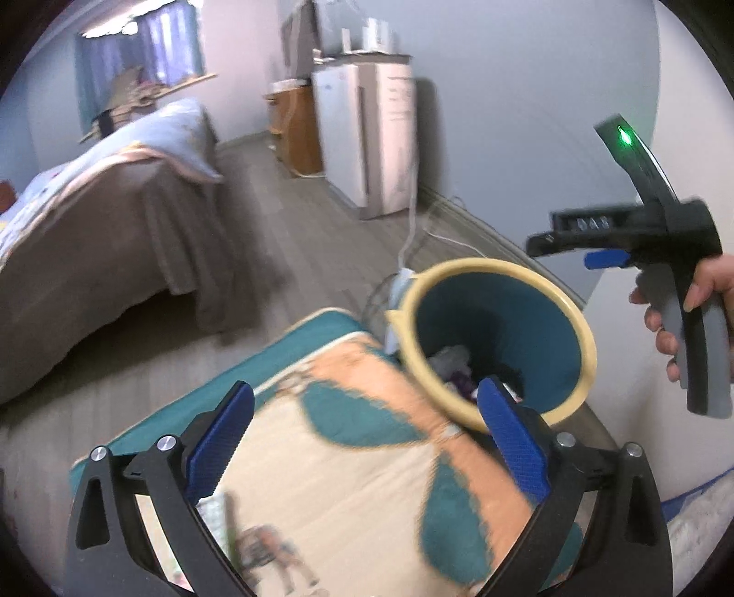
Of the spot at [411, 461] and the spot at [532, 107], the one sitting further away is the spot at [532, 107].
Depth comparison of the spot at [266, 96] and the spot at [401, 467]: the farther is the spot at [266, 96].
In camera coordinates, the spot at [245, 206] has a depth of 1205 millimeters.
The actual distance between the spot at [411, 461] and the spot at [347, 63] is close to 962 millimeters.
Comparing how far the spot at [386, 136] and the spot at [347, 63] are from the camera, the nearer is the spot at [347, 63].
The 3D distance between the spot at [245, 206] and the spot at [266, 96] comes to 772 millimeters.
